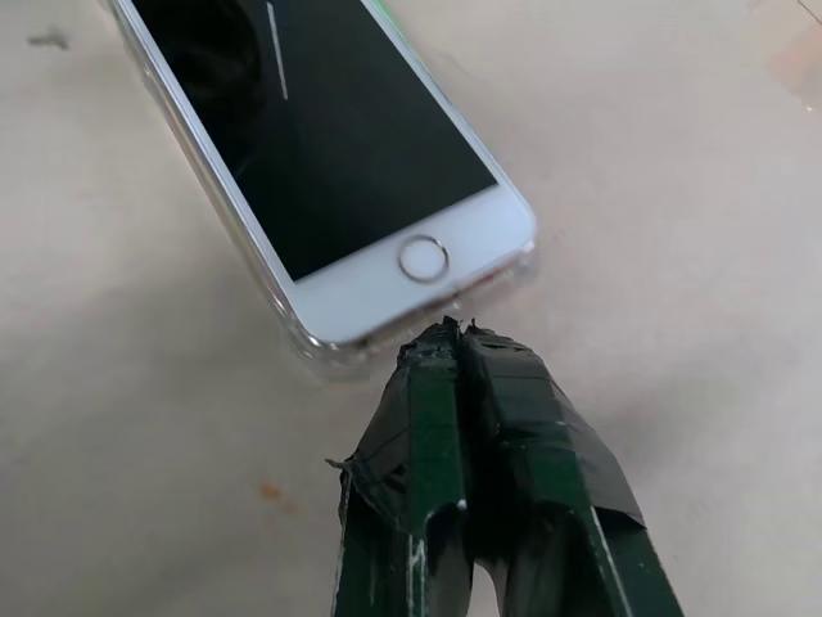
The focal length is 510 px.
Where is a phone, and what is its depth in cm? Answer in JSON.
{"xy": [361, 244], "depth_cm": 10.5}
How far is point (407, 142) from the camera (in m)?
0.116
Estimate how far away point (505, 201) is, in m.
0.114
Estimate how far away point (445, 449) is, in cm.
6.0
